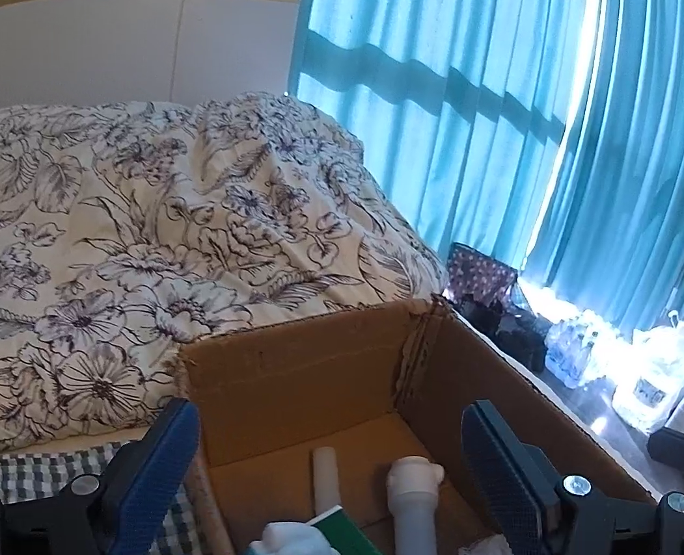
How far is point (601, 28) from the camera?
1475 millimetres

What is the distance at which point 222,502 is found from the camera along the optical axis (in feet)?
0.959

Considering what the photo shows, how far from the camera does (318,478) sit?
320 millimetres

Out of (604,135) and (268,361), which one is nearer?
(268,361)

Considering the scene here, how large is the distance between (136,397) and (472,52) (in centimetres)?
160.7

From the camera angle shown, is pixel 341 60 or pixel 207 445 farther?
pixel 341 60

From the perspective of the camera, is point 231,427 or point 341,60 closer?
point 231,427

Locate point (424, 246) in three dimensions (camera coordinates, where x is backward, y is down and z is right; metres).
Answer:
(-0.630, -0.050, 0.130)

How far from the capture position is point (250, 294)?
42.1 cm

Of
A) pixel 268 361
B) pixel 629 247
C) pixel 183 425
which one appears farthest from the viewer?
pixel 629 247

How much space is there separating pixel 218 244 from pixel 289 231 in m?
0.087

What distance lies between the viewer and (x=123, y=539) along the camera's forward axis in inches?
2.28

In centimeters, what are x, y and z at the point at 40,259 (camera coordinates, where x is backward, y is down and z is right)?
(-40.2, -2.8, -37.9)

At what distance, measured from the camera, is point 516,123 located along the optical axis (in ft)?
5.381

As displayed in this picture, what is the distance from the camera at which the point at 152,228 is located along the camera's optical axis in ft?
1.577

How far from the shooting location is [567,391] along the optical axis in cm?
147.5

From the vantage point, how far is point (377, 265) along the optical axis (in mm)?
462

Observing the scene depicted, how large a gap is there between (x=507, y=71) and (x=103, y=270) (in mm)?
1719

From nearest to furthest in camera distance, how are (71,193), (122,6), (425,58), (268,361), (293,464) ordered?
(268,361) < (293,464) < (71,193) < (122,6) < (425,58)

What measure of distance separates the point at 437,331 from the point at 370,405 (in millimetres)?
104

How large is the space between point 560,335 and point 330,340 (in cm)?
153.6

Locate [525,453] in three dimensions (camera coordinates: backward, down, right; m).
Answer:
(-0.082, 0.042, 0.044)

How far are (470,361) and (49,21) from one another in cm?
117.1
